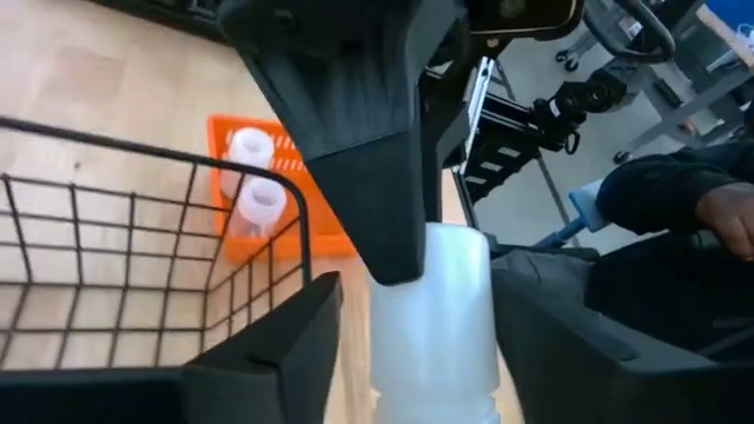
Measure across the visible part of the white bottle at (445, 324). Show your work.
Actual span: about 3.1 cm
Opposite edges: (371, 326), (492, 323)
Span in pixels = sqrt((492 - 371)^2 + (326 - 323)^2) = 121 px
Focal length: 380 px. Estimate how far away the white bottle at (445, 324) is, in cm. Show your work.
Depth = focal length * actual span / span in pixels = 380 * 3.1 / 121 = 9.7 cm
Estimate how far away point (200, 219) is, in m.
0.302
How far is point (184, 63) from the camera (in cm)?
37.1
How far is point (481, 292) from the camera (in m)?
0.099
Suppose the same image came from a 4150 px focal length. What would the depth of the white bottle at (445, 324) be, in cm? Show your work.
Depth = focal length * actual span / span in pixels = 4150 * 3.1 / 121 = 106.3 cm
